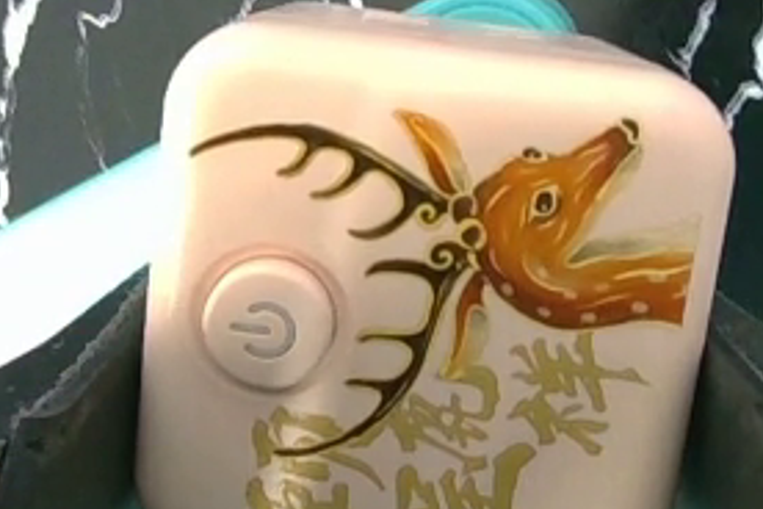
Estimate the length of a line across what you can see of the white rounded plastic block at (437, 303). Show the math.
Actual size: about 5.5 cm
Edge pixels: (154, 268), (702, 337)
Size in pixels = sqrt((702 - 154)^2 + (337 - 268)^2) = 552 px
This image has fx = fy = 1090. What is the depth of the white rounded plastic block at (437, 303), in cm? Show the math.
Distance = focal length * actual size / size in pixels = 1090 * 5.5 / 552 = 10.9 cm
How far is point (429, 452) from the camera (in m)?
0.11
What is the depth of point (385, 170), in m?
0.10
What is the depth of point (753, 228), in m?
0.22
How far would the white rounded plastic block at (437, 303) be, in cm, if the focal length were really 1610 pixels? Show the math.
Distance = focal length * actual size / size in pixels = 1610 * 5.5 / 552 = 16.0 cm
